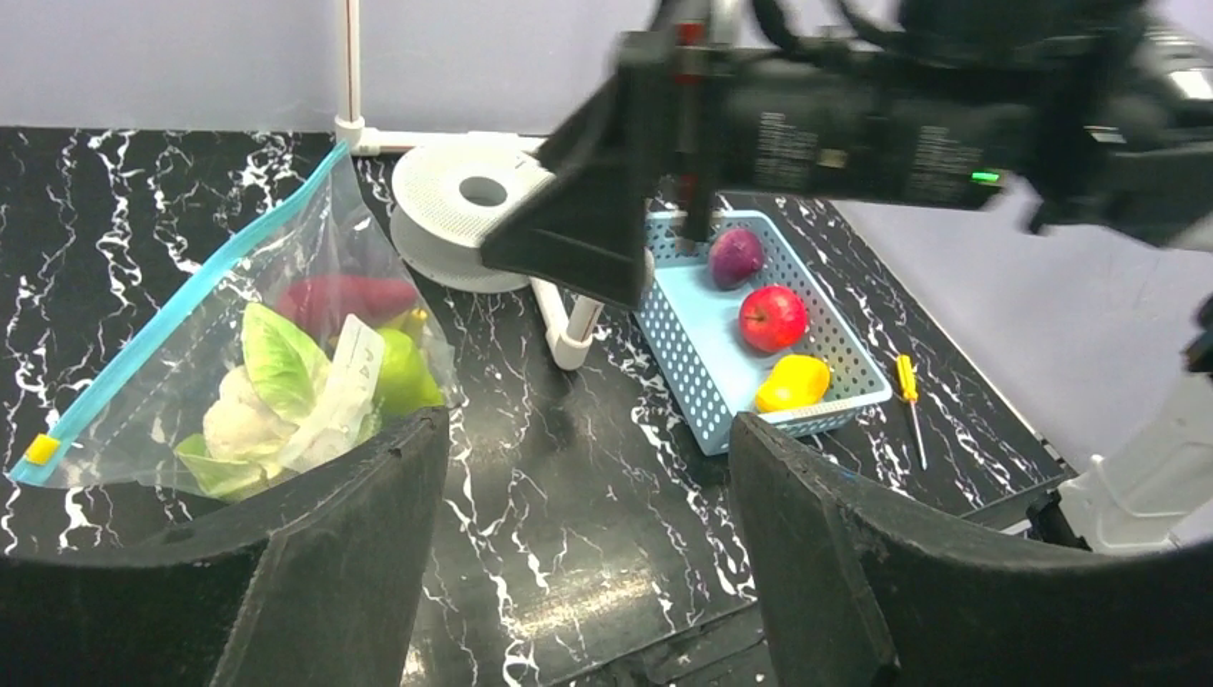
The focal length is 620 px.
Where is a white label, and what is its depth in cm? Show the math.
Pixel: (326, 437)
Edges: (321, 392), (366, 414)
Apparent span = sqrt((366 - 321)^2 + (414 - 392)^2) = 50 px
True span ≈ 3.6 cm
Distance from the camera = focal length * true span / apparent span = 620 * 3.6 / 50 = 44.6 cm
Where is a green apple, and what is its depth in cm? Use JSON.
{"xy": [406, 390], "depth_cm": 49.1}
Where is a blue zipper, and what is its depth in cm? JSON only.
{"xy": [32, 473], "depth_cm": 33.1}
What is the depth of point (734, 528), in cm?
59.1
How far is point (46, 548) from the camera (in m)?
0.427
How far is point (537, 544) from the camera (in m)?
0.528
